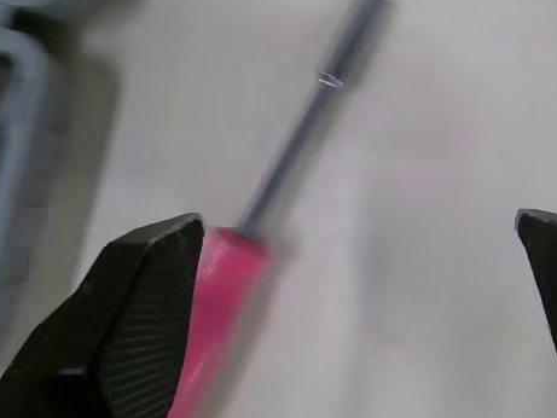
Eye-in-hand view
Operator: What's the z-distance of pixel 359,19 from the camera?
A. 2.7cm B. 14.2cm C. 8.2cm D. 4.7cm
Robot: B.
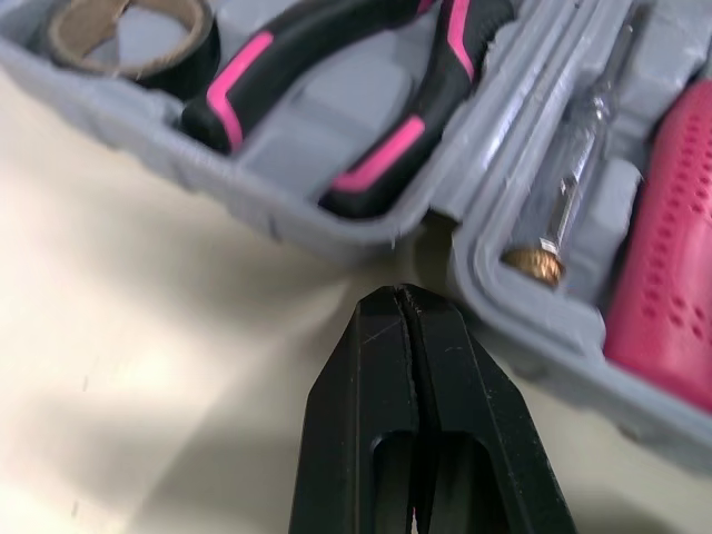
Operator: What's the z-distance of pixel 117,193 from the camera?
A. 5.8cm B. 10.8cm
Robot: B.
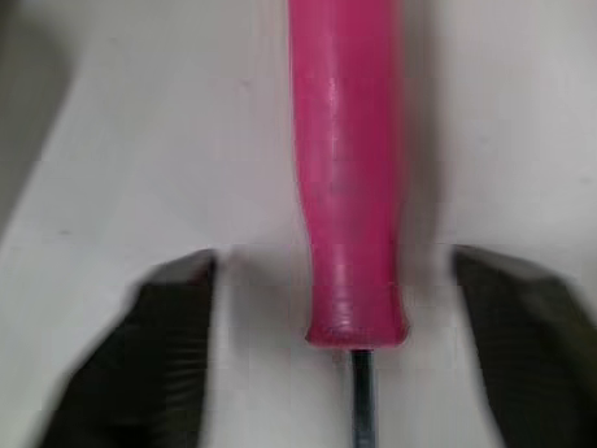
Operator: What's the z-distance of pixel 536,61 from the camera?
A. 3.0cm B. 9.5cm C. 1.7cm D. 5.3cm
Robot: B.
